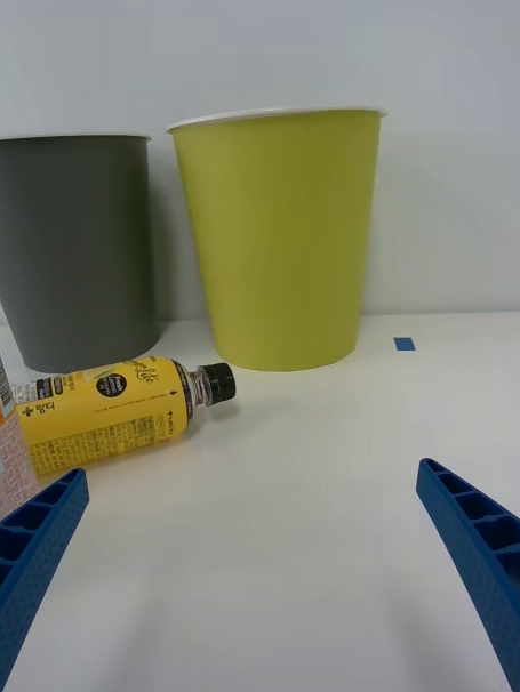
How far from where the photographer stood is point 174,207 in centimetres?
56.9

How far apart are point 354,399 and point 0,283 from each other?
0.37 metres

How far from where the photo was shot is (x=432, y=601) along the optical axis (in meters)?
0.21

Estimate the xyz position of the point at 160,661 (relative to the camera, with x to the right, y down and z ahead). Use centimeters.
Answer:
(-4.2, 13.4, 18.7)

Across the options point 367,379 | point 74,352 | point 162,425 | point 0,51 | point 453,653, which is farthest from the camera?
point 0,51

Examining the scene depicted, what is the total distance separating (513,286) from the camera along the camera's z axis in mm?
570

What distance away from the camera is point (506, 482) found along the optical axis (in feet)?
0.91

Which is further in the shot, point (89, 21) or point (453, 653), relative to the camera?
point (89, 21)

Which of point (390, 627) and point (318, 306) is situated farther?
point (318, 306)

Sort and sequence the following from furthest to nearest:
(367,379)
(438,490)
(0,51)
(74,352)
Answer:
(0,51) > (74,352) > (367,379) > (438,490)

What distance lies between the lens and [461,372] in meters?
0.42

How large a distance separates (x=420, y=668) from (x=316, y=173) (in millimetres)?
338

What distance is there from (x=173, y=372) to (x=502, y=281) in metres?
0.46

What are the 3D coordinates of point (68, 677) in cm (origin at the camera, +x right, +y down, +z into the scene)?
(-8.0, 13.8, 18.2)

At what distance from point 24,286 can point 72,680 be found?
0.36 meters

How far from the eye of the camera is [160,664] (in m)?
0.19

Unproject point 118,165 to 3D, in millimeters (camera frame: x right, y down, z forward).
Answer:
(-137, -175, 428)

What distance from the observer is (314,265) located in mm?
411

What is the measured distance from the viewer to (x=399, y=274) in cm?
57.9

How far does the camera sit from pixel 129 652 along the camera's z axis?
0.626 ft

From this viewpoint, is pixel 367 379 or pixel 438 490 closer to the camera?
pixel 438 490

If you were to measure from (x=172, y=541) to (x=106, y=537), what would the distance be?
39mm

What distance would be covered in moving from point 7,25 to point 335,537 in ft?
2.06
